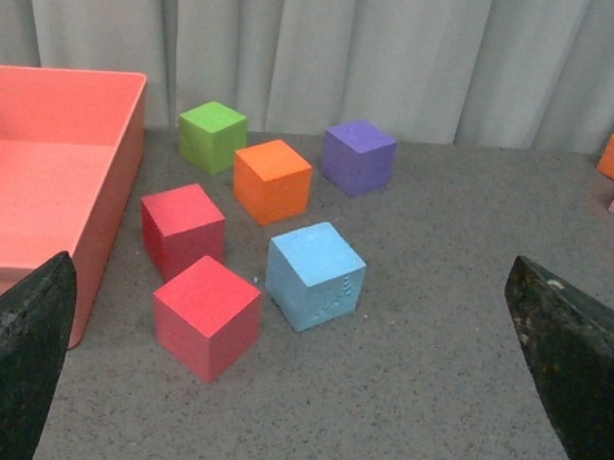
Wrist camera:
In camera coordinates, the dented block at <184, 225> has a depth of 0.45 m.
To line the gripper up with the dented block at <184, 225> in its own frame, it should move 0.06 m to the left and 0.20 m down.
